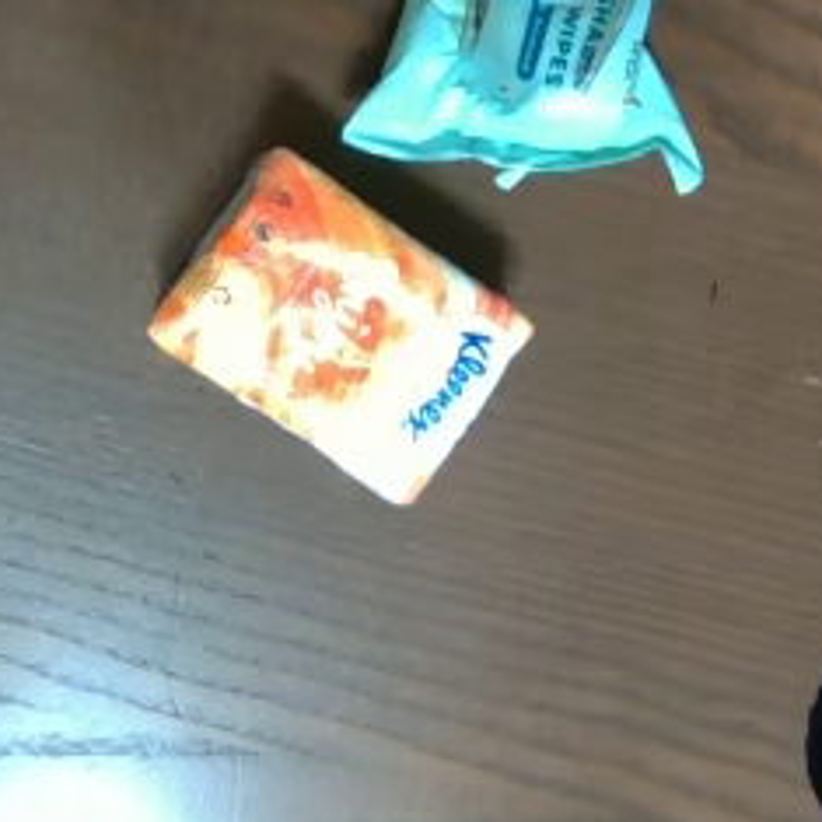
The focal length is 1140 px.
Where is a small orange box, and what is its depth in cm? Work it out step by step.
Location: (323, 316)
Edge pixels: (210, 239), (473, 418)
Size in the image = √((473 - 210)² + (418 - 239)²) = 318 px
Real size ≈ 7.3 cm
Distance from the camera = focal length · real size / size in the image = 1140 · 7.3 / 318 = 26.2 cm
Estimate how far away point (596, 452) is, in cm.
29.9
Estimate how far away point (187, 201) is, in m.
0.281
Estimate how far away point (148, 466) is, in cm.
28.6
